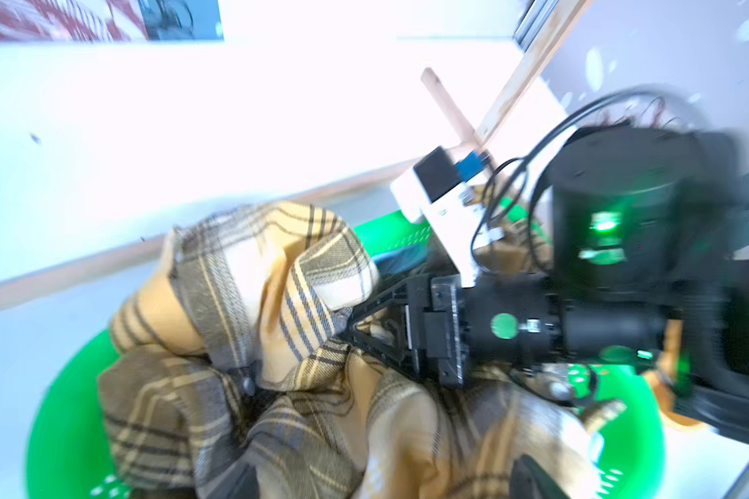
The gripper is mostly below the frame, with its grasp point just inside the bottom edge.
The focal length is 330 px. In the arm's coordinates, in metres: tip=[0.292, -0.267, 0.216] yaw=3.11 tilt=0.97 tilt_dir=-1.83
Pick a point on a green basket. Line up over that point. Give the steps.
Green basket: pixel (77, 493)
Where the gripper would land: (323, 470)
Gap right in the image ~ -0.115 m
Gap up in the image ~ -0.009 m
Image right, in the arm's axes = (cos(yaw), sin(yaw)) = (cos(3.11), sin(3.11)) = (-1.000, 0.032)
Image up, in the arm's axes = (-sin(yaw), cos(yaw)) = (-0.032, -1.000)
Move = gap right * image right + gap up * image up = -0.115 * (-1.000, 0.032) + (-0.009) * (-0.032, -1.000) = (0.115, 0.005) m
Target = tip + move = (0.292, -0.267) + (0.115, 0.005) = (0.407, -0.262) m
Length of the move = sqrt(0.115**2 + 0.005**2) = 0.115 m
Lined up before the move (within 0.02 m)? 0.115 >= 0.02, so no
